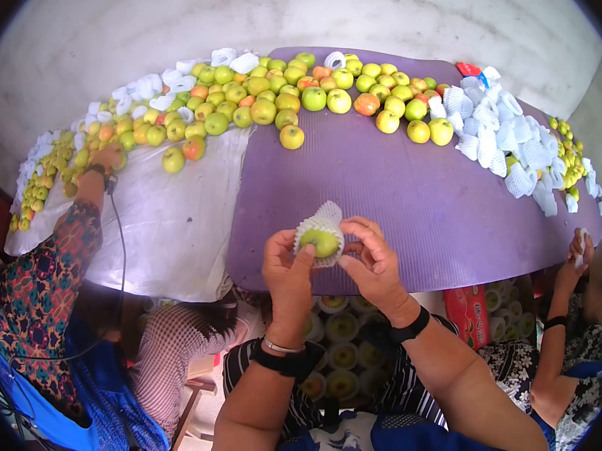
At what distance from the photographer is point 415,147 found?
0.499 meters

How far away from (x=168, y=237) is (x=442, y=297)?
37.46 inches

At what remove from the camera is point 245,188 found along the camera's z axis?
1.536 feet

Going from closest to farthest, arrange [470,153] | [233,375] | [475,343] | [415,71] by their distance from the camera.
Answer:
1. [233,375]
2. [470,153]
3. [475,343]
4. [415,71]

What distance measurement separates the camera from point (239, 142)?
530 mm

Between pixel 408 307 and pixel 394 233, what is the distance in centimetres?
17.6

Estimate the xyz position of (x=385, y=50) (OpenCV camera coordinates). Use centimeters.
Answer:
(31.3, -64.7, 62.6)

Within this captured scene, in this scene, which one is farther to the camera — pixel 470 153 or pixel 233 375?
pixel 470 153

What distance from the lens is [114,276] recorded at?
16.43 inches

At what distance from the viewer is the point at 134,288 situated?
39.7cm

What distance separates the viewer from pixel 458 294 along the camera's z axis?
0.647m

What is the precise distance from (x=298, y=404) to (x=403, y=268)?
12.49 inches

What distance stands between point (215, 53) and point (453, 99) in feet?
2.568

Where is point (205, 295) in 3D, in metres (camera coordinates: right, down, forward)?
(-0.163, 0.120, 0.359)

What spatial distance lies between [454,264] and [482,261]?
0.279 feet

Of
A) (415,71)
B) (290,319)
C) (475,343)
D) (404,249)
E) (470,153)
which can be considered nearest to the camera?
(290,319)

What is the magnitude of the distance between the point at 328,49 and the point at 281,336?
868 mm

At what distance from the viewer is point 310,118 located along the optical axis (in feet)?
1.783

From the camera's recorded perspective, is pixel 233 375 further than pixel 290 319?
Yes

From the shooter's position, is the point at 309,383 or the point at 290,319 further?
the point at 309,383

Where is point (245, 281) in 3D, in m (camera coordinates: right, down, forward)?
(-0.096, 0.097, 0.387)

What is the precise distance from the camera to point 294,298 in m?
0.276

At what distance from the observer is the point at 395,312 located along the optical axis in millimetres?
280
